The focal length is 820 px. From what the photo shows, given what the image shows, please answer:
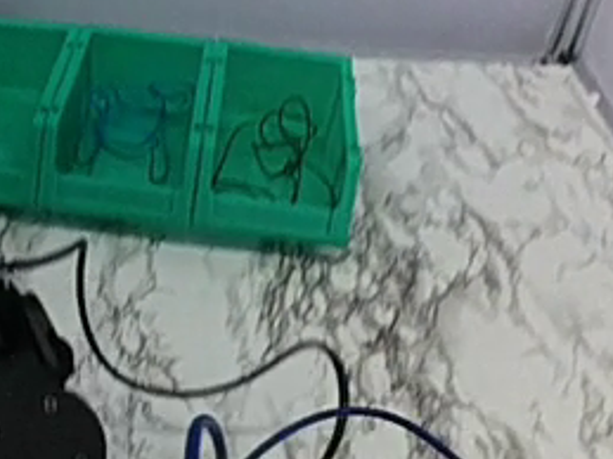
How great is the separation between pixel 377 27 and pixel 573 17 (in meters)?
0.244

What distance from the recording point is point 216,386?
56.0 cm

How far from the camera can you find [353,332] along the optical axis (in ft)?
2.010

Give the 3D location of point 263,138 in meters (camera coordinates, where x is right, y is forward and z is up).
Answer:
(-0.038, 0.728, 0.081)

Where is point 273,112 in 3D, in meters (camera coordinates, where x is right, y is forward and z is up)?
(-0.030, 0.737, 0.106)

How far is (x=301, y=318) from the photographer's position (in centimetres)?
61.4

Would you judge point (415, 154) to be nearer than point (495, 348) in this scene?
No

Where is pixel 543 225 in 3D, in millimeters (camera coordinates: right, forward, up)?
(215, 723, 0)

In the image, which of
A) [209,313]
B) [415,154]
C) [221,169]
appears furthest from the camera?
[415,154]

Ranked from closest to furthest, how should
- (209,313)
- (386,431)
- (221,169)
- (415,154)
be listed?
(386,431) < (209,313) < (221,169) < (415,154)

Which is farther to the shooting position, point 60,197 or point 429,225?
point 429,225

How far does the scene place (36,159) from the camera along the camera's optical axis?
0.596 metres

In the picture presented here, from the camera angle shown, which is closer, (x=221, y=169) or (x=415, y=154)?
(x=221, y=169)

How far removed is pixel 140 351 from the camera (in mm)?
569

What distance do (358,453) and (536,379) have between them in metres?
0.158

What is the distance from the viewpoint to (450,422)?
57.1 centimetres

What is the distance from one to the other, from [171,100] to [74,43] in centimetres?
10.8

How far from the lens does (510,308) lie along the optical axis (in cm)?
65.2

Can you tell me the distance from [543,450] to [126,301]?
0.325 m

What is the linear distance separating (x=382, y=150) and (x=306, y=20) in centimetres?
21.8

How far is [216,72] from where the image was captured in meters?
0.668

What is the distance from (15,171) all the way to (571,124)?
56.4 centimetres

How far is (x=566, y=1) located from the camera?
3.043 feet
